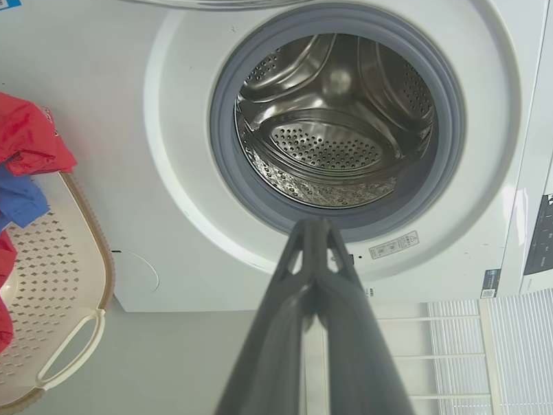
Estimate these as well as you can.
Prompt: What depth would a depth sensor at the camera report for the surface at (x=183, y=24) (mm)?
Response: Approx. 416 mm.

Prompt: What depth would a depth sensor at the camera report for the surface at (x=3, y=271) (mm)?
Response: Approx. 475 mm.

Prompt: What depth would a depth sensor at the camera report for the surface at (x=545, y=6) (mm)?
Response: Approx. 304 mm.

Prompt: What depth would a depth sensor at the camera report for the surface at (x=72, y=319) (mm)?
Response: Approx. 495 mm.

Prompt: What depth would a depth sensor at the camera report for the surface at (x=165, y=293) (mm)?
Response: Approx. 666 mm.

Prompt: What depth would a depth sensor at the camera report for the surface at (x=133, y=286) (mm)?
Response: Approx. 676 mm.

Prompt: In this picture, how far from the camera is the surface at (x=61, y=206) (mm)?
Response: Approx. 497 mm.

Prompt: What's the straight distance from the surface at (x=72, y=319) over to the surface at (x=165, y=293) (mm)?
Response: Approx. 185 mm.

